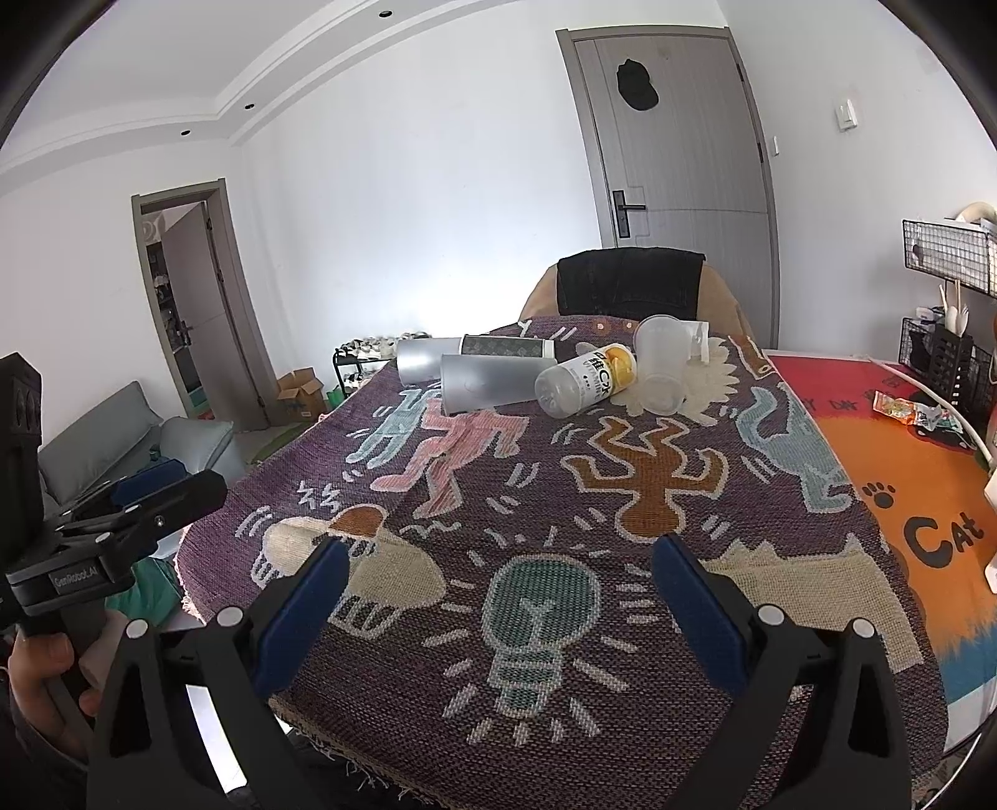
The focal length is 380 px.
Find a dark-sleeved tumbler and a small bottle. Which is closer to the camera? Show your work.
Dark-sleeved tumbler: pixel (508, 346), depth ≈ 54.3 cm
Small bottle: pixel (586, 379), depth ≈ 43.5 cm
Depths: 43.5 < 54.3
Answer: small bottle
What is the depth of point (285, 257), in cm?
221.2
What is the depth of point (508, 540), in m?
0.294
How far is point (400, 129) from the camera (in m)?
1.597
